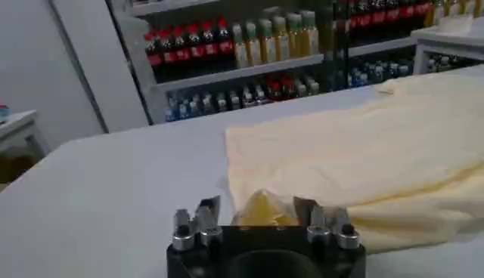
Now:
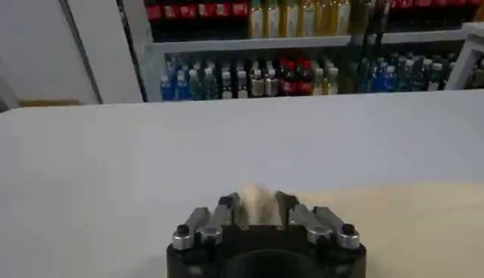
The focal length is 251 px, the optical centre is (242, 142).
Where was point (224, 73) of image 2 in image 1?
[219, 101]
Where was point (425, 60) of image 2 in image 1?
[392, 65]
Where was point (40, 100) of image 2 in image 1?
hidden
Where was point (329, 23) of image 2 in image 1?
[302, 46]
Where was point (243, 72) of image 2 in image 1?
[236, 98]
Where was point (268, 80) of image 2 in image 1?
[259, 101]
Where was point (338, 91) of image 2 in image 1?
hidden
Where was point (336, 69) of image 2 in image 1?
[317, 84]
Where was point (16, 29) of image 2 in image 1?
[37, 92]
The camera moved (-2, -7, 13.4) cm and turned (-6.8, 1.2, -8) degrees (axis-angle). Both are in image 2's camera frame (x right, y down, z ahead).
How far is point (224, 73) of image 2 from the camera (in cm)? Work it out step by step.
Same point in image 1: (219, 101)
Lens distortion: small
With the camera's turn undone = (219, 101) rotated by (6.8, -1.2, 8) degrees = (221, 66)
Disparity in y = 66 - 73 = -7 px, too small to triangulate
Depth: about 114.1 cm
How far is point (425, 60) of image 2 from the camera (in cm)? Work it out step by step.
Same point in image 1: (392, 65)
Lens distortion: small
With the camera's turn undone = (392, 65) rotated by (6.8, -1.2, 8) degrees = (402, 55)
Disparity in x = 402 - 425 = -23 px
Pixels from centre = 402 - 242 = 160 px
Depth = (focal length * move right - pixels from centre * move ahead) / disparity = (251 * (-2) - 160 * 13.4) / (-23) = (-502 - 2144) / (-23) = -2646 / (-23) = 115.0 cm
